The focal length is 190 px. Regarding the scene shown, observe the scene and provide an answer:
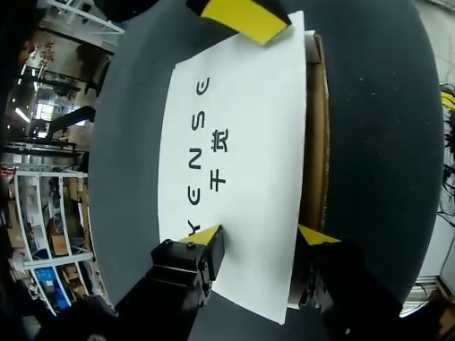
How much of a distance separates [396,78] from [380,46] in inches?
1.49

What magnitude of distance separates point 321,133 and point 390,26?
147mm

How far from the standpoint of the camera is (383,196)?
106 mm

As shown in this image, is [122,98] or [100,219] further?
[100,219]

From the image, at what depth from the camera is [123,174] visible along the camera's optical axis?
0.311m

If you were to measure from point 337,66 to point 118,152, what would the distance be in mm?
376

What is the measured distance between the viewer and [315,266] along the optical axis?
6.8cm

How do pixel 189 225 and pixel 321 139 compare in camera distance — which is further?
pixel 189 225

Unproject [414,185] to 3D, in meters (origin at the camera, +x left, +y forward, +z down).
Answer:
(-0.141, 0.091, 0.015)

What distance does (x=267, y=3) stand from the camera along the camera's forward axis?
0.072 metres

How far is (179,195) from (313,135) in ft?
0.390

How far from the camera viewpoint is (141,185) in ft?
0.898

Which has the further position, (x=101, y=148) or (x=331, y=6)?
(x=101, y=148)

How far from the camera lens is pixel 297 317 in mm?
140

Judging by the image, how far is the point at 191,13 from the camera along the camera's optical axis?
24.0cm

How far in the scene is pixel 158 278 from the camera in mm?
66

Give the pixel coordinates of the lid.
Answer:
[233, 119]

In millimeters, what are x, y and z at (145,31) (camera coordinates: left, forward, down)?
(216, 332, -327)
